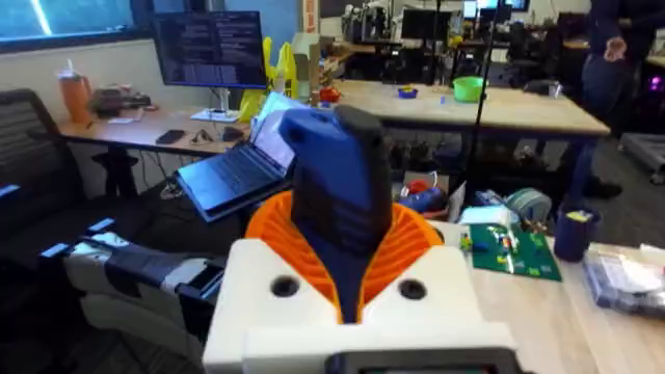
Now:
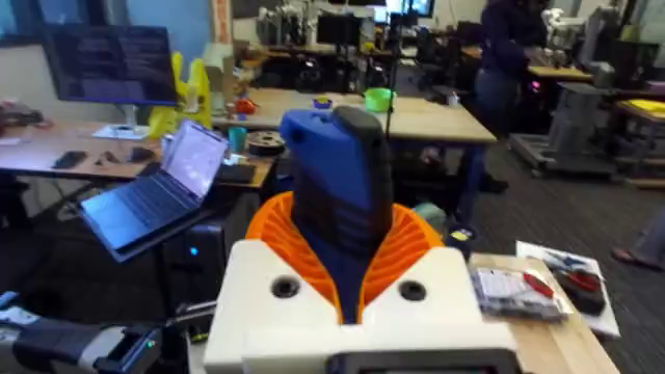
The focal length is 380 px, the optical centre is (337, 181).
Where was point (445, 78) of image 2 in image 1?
[542, 74]
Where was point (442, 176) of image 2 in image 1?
[541, 171]
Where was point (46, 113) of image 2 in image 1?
[153, 99]
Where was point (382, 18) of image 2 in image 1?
[472, 13]
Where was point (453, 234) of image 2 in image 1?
[569, 214]
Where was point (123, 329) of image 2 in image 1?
[205, 261]
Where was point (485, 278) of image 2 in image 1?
[612, 270]
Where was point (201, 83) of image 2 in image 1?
[288, 67]
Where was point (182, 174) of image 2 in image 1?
[268, 147]
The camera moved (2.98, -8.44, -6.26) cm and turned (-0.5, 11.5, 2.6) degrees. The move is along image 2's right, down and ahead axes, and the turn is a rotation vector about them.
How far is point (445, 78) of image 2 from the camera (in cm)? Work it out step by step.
Match in image 1: (542, 74)
Lens distortion: small
Without the rotation = (542, 74) rotated by (0.5, -11.5, -2.6) degrees = (448, 72)
Shift in y = 72 - 78 = -6 px, too small to triangulate
Depth ~ 625.1 cm
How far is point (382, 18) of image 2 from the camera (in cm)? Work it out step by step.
Match in image 1: (472, 13)
Lens distortion: small
Without the rotation = (472, 13) rotated by (0.5, -11.5, -2.6) degrees = (384, 13)
Shift in y = 13 - 18 = -5 px, too small to triangulate
Depth ~ 607.4 cm
